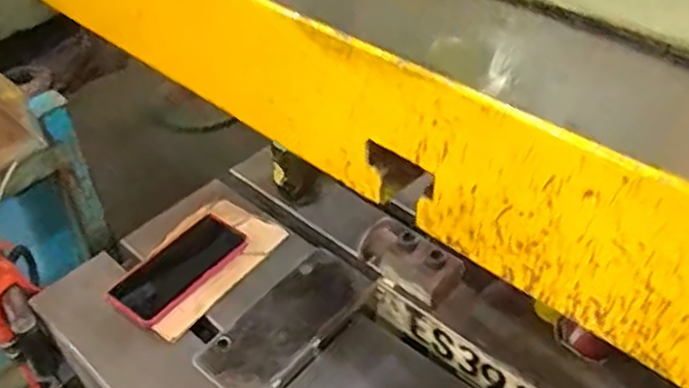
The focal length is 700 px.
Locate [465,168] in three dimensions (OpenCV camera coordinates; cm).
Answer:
(5.1, -1.1, 29.7)

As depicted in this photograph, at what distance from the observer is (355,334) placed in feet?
2.132

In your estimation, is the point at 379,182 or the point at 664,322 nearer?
the point at 664,322

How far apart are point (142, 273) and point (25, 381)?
0.608m

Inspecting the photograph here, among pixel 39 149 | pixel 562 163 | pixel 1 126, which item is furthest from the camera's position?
pixel 1 126

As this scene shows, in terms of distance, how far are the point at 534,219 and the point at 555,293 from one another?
3.6 cm

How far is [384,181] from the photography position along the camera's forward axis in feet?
1.148

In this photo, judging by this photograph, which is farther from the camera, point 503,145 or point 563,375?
point 563,375

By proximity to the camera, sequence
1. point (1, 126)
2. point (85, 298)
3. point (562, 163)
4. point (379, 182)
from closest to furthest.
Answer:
point (562, 163), point (379, 182), point (85, 298), point (1, 126)

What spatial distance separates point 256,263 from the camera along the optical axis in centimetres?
83.6

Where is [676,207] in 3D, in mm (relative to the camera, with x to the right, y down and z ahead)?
(109, 5, 238)

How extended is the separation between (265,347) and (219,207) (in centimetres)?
34.3

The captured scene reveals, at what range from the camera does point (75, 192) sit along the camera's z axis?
3.519 ft

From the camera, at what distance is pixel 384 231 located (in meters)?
0.633

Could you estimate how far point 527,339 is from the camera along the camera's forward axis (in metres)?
0.610

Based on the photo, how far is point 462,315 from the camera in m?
0.637

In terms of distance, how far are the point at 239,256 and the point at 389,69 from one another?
56.9 centimetres

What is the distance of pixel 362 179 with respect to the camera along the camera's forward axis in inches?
14.01

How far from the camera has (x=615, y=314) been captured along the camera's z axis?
0.923ft

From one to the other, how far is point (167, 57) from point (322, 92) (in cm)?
15.2

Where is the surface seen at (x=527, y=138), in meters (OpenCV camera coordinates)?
(0.068, -0.021, 0.266)

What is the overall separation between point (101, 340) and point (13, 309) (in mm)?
132

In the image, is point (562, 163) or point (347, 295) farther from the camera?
point (347, 295)
